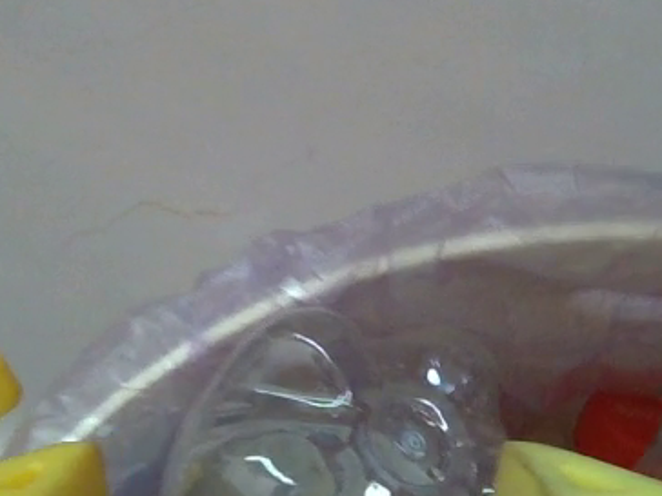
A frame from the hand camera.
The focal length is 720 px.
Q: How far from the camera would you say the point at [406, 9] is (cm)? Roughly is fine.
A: I'd say 48 centimeters.
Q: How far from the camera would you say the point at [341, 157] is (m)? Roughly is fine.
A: It's roughly 0.46 meters from the lens.
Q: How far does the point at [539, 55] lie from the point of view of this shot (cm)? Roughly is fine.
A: Depth: 44 centimeters.
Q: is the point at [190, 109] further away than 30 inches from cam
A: No
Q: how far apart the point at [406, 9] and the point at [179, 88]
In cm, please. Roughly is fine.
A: Close to 17 centimeters.
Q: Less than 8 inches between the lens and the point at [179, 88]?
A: No
